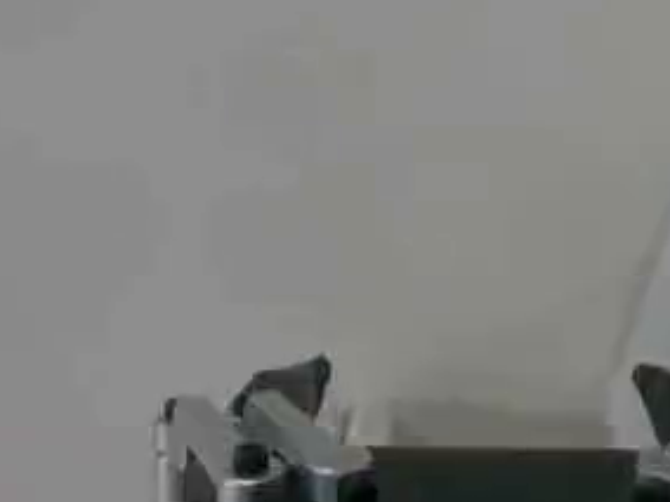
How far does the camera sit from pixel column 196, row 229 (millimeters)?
about 717 millimeters
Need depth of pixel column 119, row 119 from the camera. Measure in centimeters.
about 69.9 centimeters
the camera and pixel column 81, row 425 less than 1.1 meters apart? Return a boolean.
true
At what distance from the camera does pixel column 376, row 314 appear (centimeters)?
about 71.3 centimeters
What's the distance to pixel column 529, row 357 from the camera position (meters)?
about 0.700 meters
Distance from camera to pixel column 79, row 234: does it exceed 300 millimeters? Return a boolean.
true
